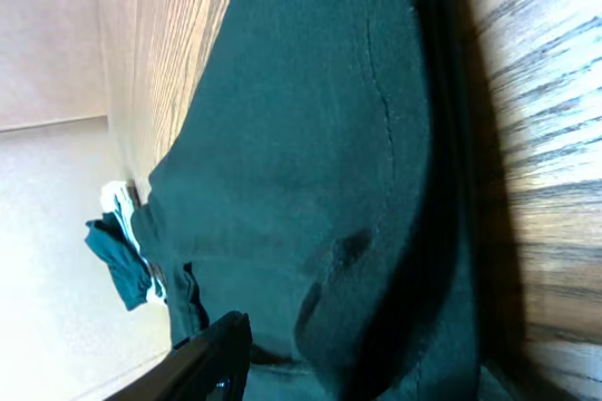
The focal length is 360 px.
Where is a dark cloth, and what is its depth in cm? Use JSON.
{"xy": [106, 241], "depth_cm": 73.5}
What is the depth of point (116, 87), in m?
0.553
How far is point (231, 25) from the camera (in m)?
0.151
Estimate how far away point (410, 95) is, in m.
0.080
